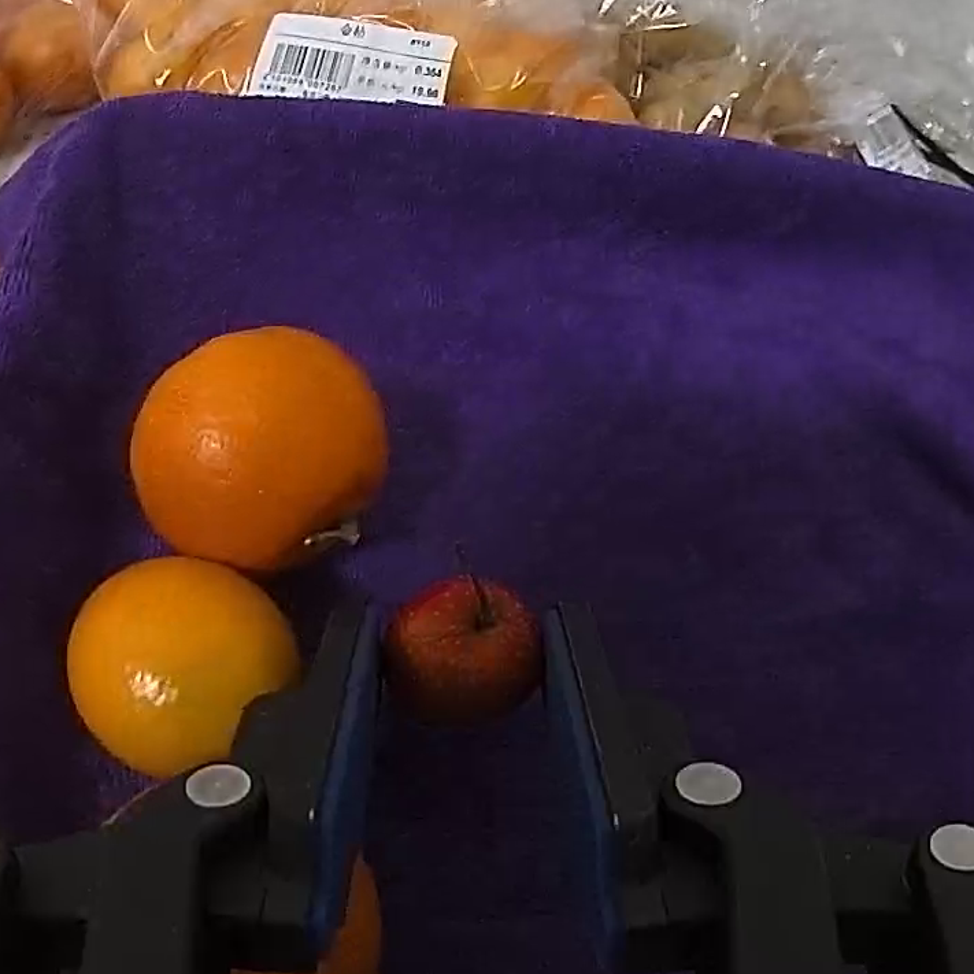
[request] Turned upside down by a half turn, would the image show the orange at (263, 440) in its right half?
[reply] Yes.
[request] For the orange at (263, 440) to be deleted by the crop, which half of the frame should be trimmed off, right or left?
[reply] Left.
